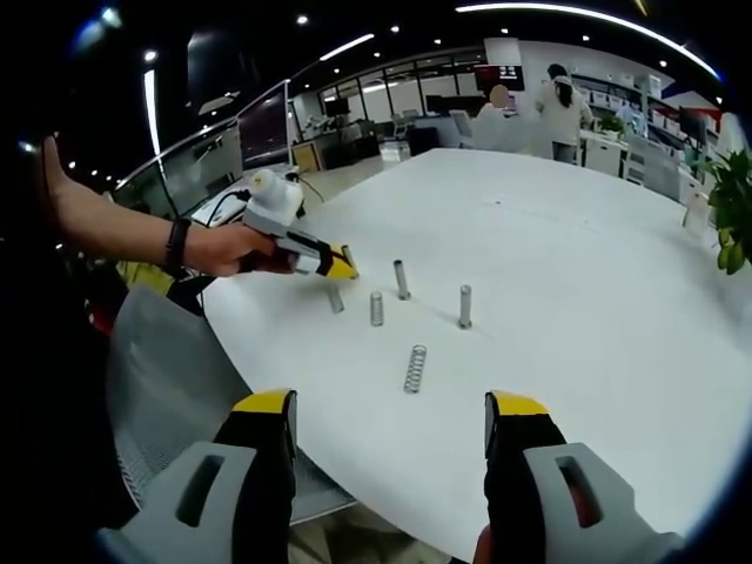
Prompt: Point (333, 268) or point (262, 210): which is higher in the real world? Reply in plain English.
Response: The one that's higher is point (262, 210).

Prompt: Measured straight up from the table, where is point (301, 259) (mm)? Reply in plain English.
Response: Measured up from the table, point (301, 259) is at 86 millimetres.

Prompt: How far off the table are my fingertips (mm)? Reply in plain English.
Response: The fingertips are 107 millimetres off the table.

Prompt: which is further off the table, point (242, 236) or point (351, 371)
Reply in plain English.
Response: The one that's higher is point (242, 236).

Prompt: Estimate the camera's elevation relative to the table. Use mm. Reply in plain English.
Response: The camera is 233 millimetres above the table.

